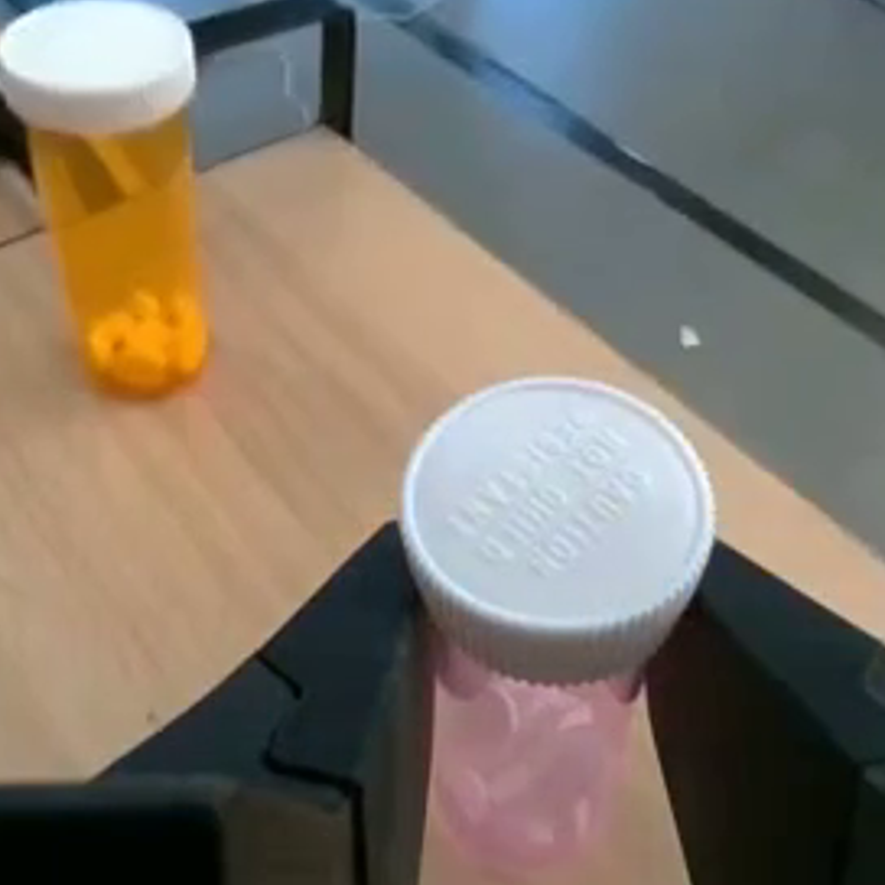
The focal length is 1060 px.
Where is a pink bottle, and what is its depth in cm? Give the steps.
Location: (558, 489)
Edges: (436, 633), (685, 604)
Size in pixels = √((685 − 436)² + (633 − 604)²) = 251 px
True size ≈ 2.1 cm
Depth = focal length × true size / size in pixels = 1060 × 2.1 / 251 = 8.9 cm
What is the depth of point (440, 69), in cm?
216.4
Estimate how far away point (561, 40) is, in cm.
228.2
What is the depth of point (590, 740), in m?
0.103
